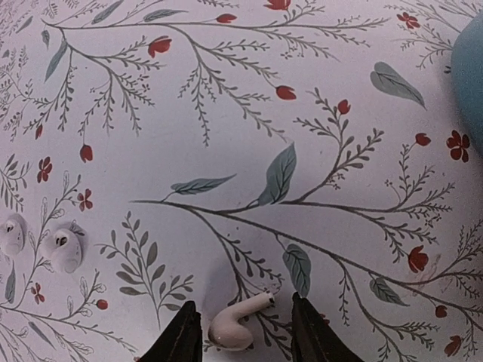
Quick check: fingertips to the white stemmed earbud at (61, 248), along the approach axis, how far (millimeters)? 16 mm
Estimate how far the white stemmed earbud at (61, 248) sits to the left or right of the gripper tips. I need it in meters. 0.091 m to the left
